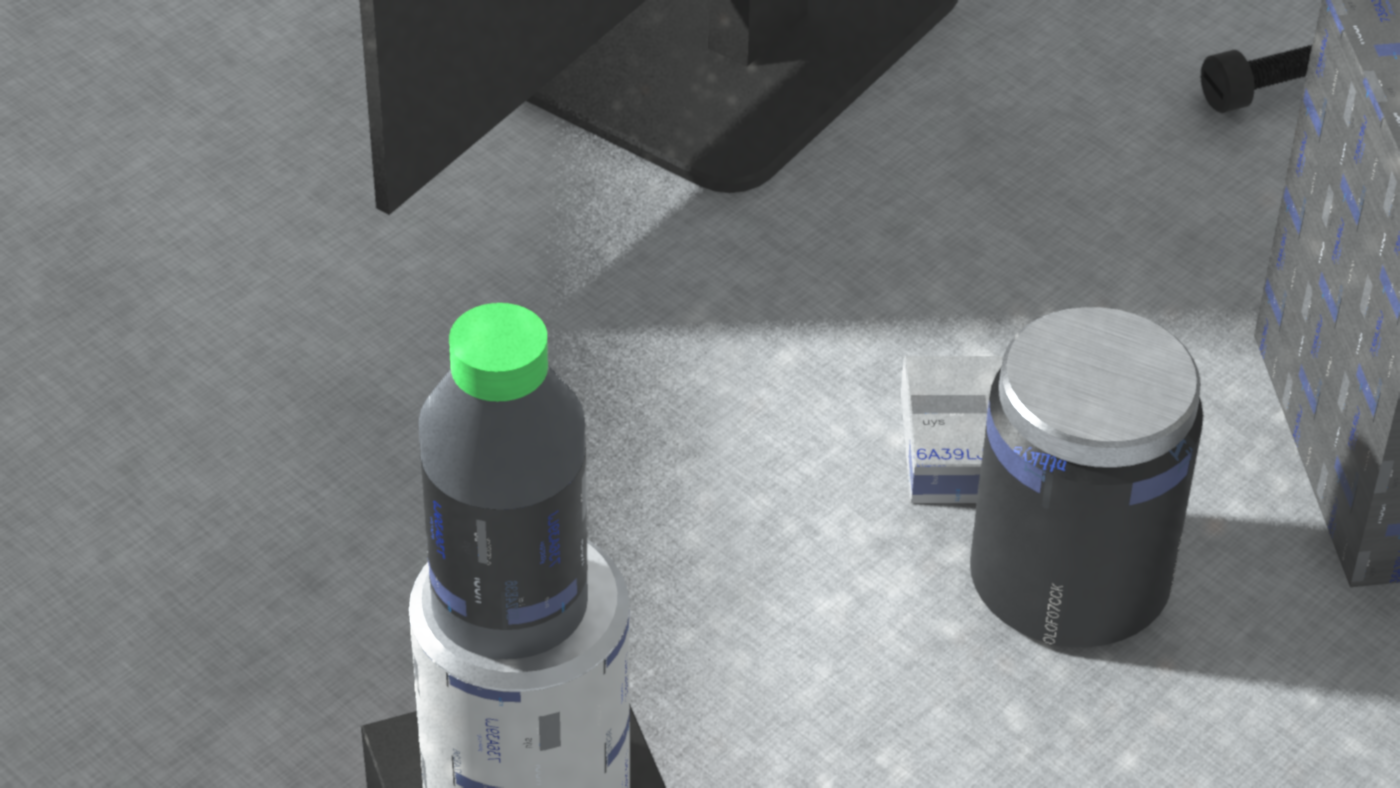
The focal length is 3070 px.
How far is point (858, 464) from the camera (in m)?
1.400
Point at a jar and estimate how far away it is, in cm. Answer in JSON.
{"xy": [1085, 476], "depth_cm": 124.6}
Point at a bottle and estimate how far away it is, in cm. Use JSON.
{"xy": [504, 490], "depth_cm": 95.4}
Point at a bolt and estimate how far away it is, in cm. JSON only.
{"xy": [1244, 77], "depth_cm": 155.9}
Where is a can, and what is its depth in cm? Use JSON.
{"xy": [528, 699], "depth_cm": 101.3}
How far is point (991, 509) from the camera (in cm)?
129.6
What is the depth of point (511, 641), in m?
1.006
